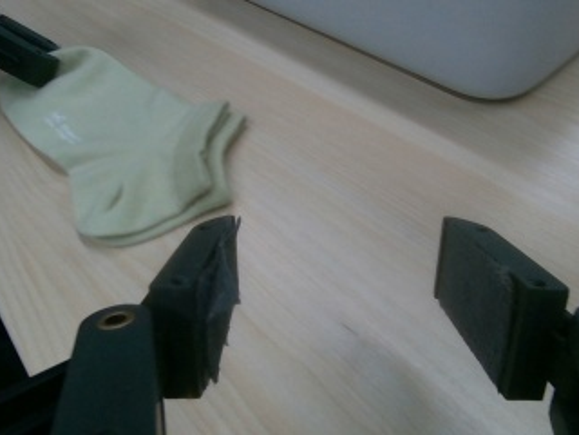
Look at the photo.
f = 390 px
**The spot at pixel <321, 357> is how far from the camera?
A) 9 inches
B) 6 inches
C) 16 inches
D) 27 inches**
B) 6 inches

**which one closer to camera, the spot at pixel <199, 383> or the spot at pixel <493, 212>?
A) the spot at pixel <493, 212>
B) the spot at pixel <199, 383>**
B) the spot at pixel <199, 383>

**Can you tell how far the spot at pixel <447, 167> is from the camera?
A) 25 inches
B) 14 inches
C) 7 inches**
C) 7 inches

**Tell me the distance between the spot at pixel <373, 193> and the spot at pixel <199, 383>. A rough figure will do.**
5 inches

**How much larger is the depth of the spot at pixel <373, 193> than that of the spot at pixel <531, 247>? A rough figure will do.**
1 inch

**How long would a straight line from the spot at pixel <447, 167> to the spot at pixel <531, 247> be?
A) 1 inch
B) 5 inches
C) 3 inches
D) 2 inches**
D) 2 inches

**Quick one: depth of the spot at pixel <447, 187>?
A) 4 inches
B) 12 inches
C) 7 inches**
C) 7 inches

